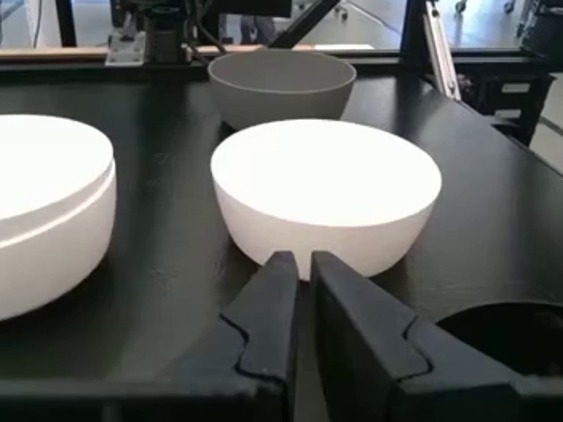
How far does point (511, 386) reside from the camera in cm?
3.8

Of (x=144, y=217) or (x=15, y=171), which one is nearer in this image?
(x=15, y=171)

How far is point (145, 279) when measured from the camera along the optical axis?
0.334 meters

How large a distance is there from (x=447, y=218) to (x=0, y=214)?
318 mm

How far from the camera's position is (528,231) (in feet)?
1.336

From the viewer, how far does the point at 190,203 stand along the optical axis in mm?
414

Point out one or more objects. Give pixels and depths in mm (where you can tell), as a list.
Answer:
- grey bowl (279, 85)
- single white bowl (326, 191): 426 mm

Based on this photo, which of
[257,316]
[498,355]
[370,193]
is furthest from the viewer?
[370,193]

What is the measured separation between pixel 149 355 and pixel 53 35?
69.48 inches

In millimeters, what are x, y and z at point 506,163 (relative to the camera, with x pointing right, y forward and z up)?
(218, 508, 47)

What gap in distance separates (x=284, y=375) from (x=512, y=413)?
1.10 inches

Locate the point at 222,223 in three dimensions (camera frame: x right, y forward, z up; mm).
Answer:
(-45, 392, -9)

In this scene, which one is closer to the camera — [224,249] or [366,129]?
[224,249]

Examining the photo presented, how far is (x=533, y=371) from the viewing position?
261mm

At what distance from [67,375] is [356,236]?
174 millimetres

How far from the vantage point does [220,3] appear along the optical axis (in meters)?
1.039

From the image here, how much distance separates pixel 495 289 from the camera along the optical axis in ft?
1.139

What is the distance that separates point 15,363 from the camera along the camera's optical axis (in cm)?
27.1
